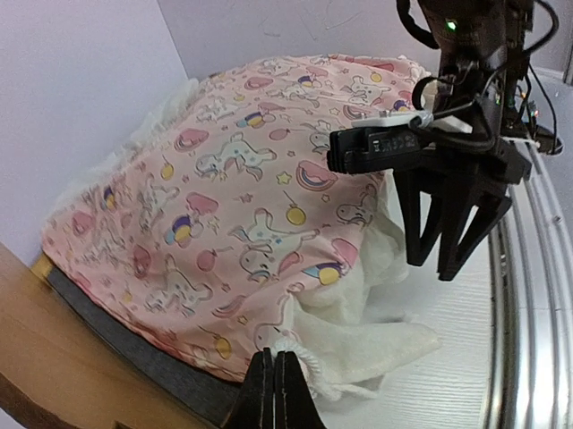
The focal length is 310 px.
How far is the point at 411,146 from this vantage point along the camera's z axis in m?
0.160

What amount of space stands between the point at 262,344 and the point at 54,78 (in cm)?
62.6

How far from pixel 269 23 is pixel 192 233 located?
64.0cm

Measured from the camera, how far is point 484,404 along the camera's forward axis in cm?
19.3

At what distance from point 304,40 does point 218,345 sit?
0.704 metres

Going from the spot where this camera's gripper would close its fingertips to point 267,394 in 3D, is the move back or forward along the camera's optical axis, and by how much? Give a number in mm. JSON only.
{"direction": "back", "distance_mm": 22}

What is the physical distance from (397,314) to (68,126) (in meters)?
0.661

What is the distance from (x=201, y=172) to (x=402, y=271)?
200 millimetres

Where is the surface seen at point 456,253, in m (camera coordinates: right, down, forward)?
(0.122, 0.030, 0.183)

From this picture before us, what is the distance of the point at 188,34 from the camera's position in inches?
29.07

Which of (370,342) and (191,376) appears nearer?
(370,342)

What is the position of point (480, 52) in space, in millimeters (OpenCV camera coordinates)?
(127, -98, 144)

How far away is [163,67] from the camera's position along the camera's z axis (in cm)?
75.0

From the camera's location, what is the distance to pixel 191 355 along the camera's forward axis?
0.645ft

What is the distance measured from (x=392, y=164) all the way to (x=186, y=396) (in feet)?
0.715

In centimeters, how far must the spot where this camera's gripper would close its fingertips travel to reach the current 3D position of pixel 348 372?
9.3

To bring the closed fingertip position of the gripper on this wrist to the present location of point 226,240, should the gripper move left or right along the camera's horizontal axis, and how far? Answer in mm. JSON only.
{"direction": "left", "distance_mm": 37}

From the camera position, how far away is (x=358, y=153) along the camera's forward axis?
0.153 m

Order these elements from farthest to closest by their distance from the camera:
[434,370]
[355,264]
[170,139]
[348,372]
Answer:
[170,139]
[434,370]
[355,264]
[348,372]

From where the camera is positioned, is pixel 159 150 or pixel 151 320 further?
pixel 159 150

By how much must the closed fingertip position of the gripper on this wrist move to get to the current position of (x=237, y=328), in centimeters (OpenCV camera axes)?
(-2.5, 2.3, 9.0)

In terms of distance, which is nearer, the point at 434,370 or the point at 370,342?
the point at 370,342

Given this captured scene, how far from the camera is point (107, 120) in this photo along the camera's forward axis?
1.992ft

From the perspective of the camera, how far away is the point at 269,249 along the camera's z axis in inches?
8.32

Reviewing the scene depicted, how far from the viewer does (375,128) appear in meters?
0.153

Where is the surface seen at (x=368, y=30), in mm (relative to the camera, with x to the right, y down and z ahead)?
(207, -409, 595)

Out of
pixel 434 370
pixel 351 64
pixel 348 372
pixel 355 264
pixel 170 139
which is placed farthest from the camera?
pixel 351 64
